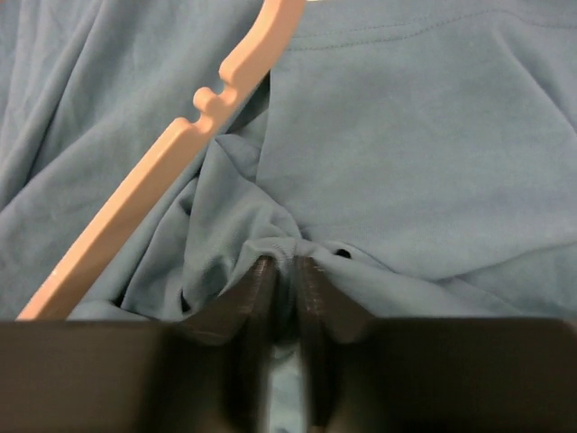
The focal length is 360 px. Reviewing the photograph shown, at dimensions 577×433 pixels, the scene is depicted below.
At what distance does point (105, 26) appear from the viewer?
0.566 feet

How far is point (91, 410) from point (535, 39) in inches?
8.00

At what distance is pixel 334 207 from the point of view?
0.525 ft

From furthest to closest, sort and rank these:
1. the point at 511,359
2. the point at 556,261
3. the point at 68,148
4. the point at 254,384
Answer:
the point at 68,148 > the point at 556,261 > the point at 254,384 > the point at 511,359

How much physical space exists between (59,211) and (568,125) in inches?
9.38

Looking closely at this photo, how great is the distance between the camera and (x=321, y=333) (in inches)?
2.68

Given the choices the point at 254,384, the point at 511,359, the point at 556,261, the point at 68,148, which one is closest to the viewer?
the point at 511,359

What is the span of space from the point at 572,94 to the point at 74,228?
0.242m

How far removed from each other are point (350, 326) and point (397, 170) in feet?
0.328

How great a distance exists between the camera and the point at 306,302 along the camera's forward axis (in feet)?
0.307

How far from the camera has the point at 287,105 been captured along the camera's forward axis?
0.160m

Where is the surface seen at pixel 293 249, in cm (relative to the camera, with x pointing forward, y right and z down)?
(14.0, 0.3, 1.3)

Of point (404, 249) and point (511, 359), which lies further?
point (404, 249)

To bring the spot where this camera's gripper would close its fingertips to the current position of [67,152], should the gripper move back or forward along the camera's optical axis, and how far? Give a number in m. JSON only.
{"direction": "forward", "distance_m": 0.021}

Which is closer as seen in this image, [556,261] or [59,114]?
[556,261]

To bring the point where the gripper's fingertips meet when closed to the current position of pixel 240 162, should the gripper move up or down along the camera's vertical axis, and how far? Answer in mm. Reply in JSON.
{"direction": "up", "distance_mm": 45}

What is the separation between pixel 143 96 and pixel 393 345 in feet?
0.568

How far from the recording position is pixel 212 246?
148 millimetres

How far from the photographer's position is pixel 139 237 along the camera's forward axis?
15.7cm

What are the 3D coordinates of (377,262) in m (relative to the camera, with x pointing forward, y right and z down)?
(0.150, 0.039, 0.020)

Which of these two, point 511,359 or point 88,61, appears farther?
point 88,61

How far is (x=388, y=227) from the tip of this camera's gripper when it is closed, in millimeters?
47

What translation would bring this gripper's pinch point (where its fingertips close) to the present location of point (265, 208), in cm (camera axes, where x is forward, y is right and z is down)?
(0.2, -0.8, -2.3)

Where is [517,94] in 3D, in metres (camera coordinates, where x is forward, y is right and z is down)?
(0.154, 0.102, -0.053)

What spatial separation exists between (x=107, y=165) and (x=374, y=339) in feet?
0.558

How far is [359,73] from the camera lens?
15.6 cm

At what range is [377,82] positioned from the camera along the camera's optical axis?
0.515ft
